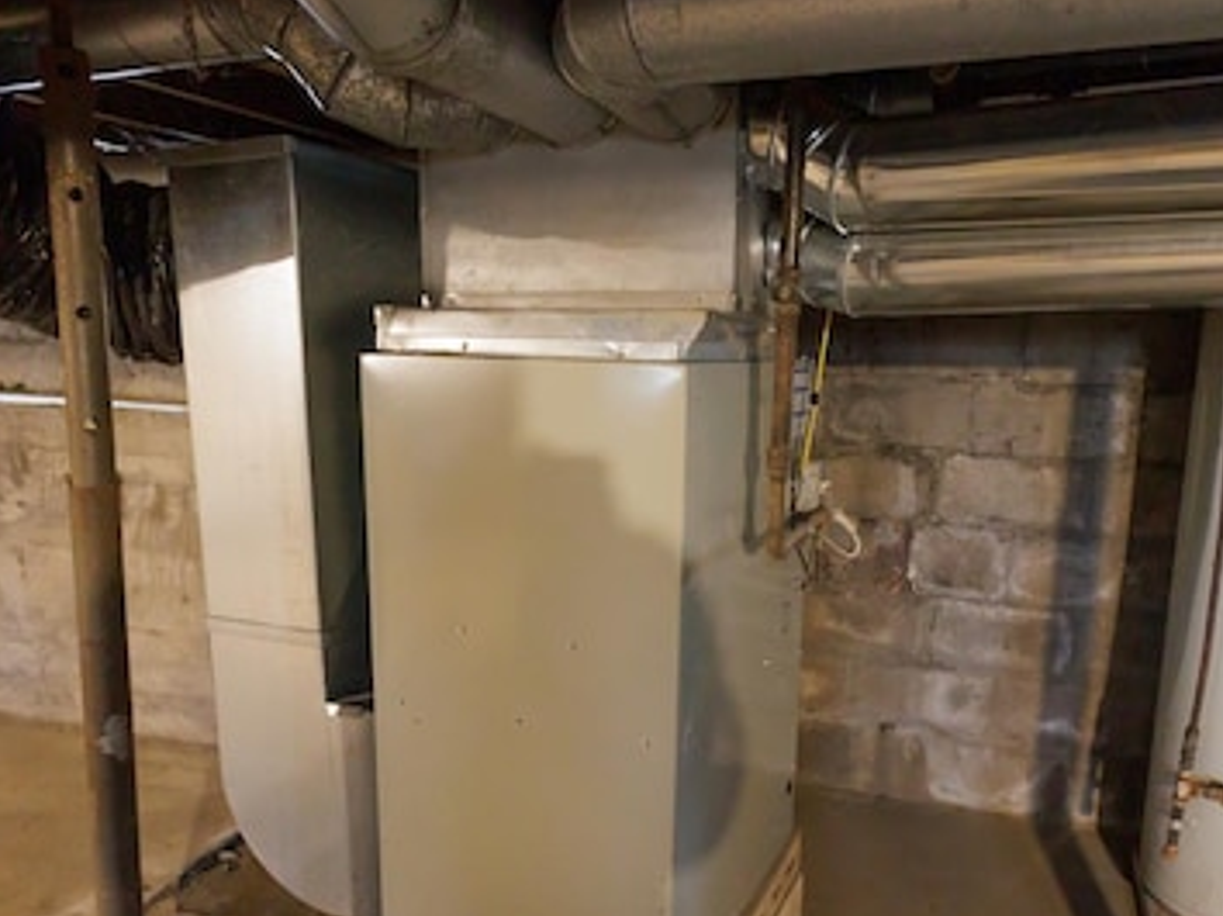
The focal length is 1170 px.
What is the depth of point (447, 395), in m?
1.730
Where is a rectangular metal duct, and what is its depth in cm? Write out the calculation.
Position in the image: (288, 485)
Edges: (274, 139), (309, 900)
Apparent span = √((309 − 274)² + (900 − 139)²) = 762 px
Real span ≈ 132.0 cm
Depth = focal length × real span ÷ apparent span = 1170 × 132.0 ÷ 762 = 202.7 cm
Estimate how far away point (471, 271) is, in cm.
184.5
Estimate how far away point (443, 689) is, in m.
1.831
